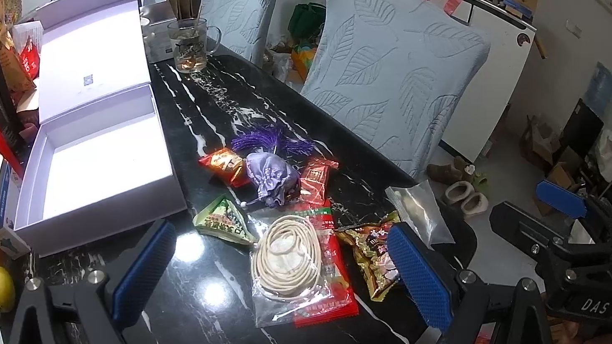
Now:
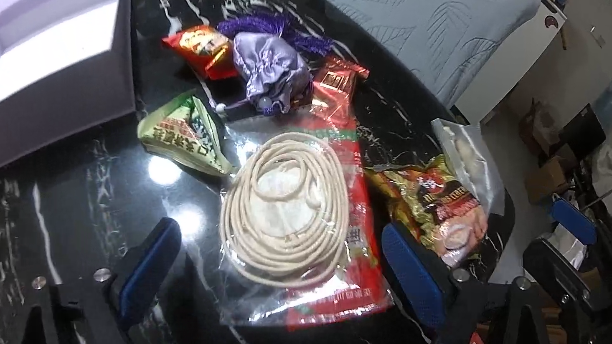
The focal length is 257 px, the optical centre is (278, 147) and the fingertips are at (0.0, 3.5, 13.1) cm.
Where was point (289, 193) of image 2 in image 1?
[288, 249]
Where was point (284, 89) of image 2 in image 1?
[279, 191]
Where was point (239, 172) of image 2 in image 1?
[259, 241]
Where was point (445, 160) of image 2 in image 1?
[398, 214]
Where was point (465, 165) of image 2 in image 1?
[410, 215]
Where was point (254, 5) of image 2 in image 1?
[255, 118]
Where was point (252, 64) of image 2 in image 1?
[259, 178]
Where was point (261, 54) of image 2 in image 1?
[264, 171]
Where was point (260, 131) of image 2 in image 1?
[269, 216]
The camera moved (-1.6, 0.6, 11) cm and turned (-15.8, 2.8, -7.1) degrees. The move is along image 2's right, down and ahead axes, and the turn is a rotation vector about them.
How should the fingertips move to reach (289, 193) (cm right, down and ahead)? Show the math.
Same point in image 1: (288, 249)
Lens distortion: too large to triangulate
Estimated depth: about 12.6 cm
Right of the camera = (x - centre x) * depth / focal length = (289 - 278) * 12.6 / 257 = 0.5 cm
Down from the camera = (y - centre y) * depth / focal length = (193 - 147) * 12.6 / 257 = 2.3 cm
Offset = (right, down, depth) - fingertips = (0.5, 2.3, 12.6) - (0.0, 3.5, 13.1) = (0.5, -1.2, -0.5) cm
Between the fingers? maybe
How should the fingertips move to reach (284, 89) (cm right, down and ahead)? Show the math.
Same point in image 1: (279, 191)
Lens distortion: small
Corrected for the turn = (279, 191) rotated by (15.8, -2.8, 7.1) degrees = (265, 119)
Parallax in y = 119 - 89 = 30 px
Pixels from centre = 119 - 147 = -28 px
Depth = (focal length * move down - pixels from centre * move ahead) / parallax = (257 * 0.6 - (-28) * 11) / 30 = (154.2 - (-308)) / 30 = 462.2 / 30 = 15.4 cm
Right of the camera = (x - centre x) * depth / focal length = (284 - 278) * 15.4 / 257 = 0.4 cm
Down from the camera = (y - centre y) * depth / focal length = (89 - 147) * 15.4 / 257 = -3.5 cm
Offset = (right, down, depth) - fingertips = (0.4, -3.5, 15.4) - (0.0, 3.5, 13.1) = (0.4, -7.0, 2.3) cm
Between the fingers? no
